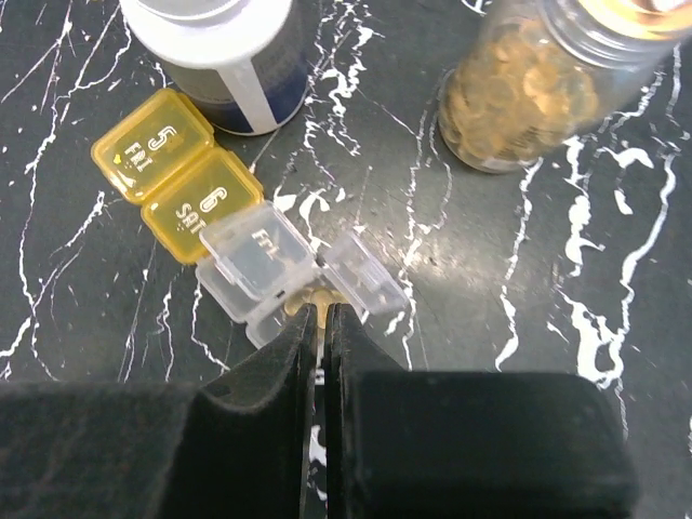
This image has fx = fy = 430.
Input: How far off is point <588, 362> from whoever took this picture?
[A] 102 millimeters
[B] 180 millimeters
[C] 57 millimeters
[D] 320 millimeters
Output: B
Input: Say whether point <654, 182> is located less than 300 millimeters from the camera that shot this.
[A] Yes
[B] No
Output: A
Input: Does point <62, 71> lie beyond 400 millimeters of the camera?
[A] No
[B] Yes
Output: A
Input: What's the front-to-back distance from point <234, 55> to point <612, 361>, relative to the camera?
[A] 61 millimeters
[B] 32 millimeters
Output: A
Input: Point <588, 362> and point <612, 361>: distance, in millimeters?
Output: 10 millimeters
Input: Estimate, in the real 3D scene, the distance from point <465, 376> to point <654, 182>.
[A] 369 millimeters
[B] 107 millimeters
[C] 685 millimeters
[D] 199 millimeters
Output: D
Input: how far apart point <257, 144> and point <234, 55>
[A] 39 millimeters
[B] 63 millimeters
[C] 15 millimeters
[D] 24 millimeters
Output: B
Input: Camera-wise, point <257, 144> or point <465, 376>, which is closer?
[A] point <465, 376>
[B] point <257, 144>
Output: A
